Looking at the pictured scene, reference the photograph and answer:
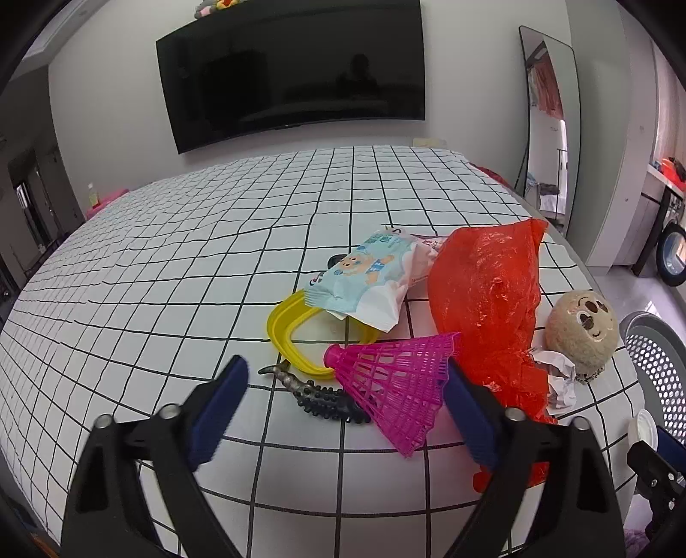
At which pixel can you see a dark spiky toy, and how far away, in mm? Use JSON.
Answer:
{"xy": [326, 399], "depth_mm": 139}

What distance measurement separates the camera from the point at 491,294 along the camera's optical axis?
0.377 feet

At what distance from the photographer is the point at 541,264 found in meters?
0.225

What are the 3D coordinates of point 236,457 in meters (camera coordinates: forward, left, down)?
(0.124, 0.064, 0.102)

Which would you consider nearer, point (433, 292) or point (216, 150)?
point (433, 292)

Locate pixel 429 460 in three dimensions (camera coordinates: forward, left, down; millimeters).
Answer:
(117, -48, 96)

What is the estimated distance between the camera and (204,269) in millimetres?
263

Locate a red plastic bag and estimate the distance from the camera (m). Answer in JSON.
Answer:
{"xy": [485, 292], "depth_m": 0.117}

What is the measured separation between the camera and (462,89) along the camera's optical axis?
971 millimetres

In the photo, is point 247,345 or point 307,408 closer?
point 307,408

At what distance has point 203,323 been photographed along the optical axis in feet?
0.675

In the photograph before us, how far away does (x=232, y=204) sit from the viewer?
1.272ft

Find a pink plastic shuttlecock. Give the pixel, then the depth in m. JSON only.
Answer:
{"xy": [385, 378], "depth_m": 0.116}

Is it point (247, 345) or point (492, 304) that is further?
point (247, 345)

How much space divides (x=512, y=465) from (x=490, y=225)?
300mm

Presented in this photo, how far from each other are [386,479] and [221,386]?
0.329 feet

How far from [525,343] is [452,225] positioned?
0.637 feet

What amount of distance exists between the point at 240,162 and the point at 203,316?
56.6cm

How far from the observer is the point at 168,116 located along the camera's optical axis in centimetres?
107.4

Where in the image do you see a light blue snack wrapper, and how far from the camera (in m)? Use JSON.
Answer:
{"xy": [368, 275], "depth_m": 0.154}

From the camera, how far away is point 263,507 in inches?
3.99

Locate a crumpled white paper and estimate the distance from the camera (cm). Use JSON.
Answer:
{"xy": [558, 378], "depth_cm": 11.2}
